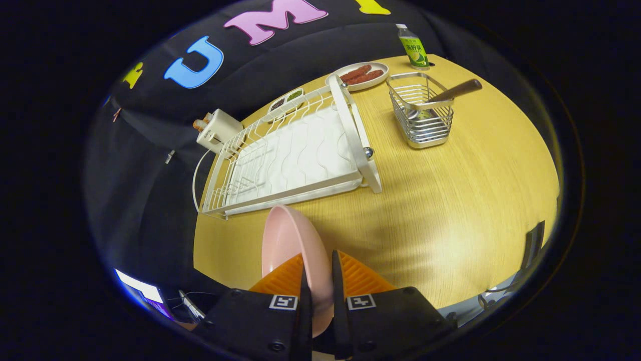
- Depth estimate for the white dish rack seen at (295, 155), please. No need to be exact.
- About 35 cm.
- Give me the range from the camera to the white toaster seen at (218, 129). No need to be exact.
- It's 44 cm away.
- What's the range from the camera to the point at (233, 145)? No need to be exact.
- That's 46 cm.
